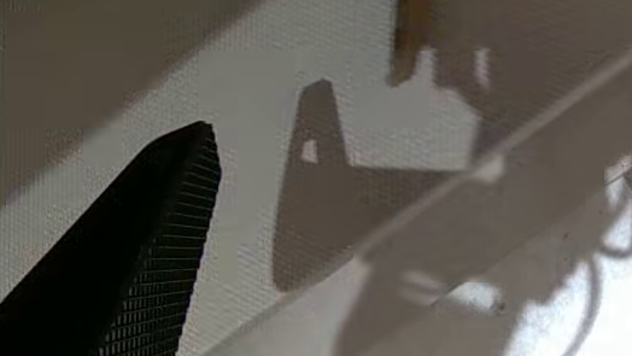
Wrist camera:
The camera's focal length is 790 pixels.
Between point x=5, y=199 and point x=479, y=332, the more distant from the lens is point x=479, y=332.
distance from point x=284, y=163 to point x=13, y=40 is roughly 85 millimetres
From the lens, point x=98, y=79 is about 226 millimetres away.
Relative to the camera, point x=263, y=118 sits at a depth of 213 millimetres.
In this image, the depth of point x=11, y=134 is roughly 232 millimetres.
